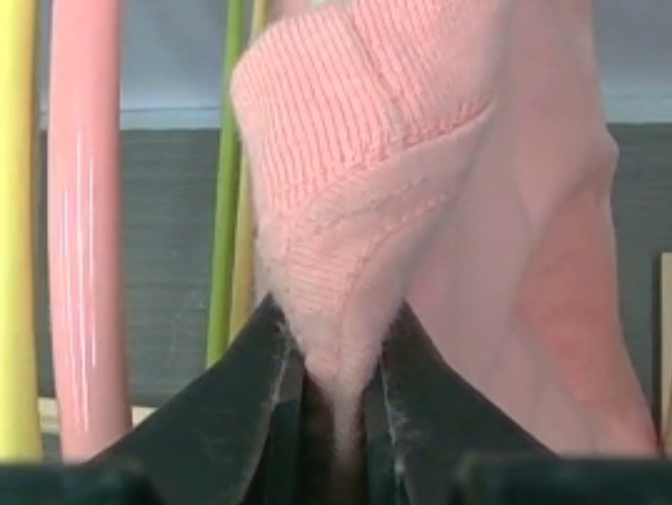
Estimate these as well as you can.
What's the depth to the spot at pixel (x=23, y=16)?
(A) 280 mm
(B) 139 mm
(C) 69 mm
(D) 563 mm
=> (B) 139 mm
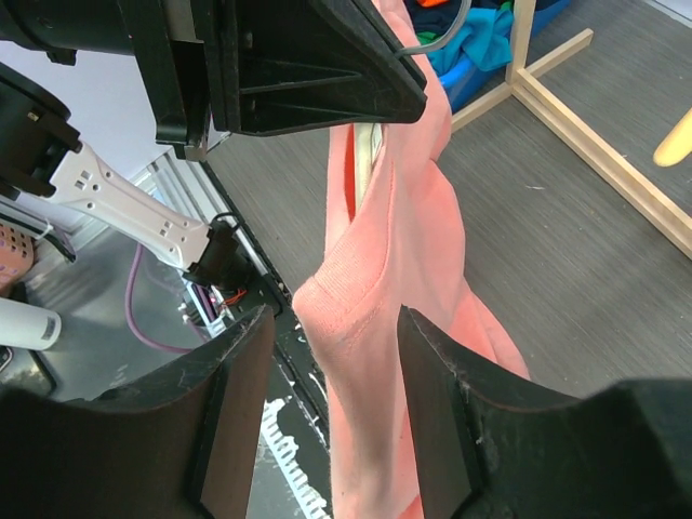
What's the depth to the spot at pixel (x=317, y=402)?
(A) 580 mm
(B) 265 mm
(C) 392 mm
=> (A) 580 mm
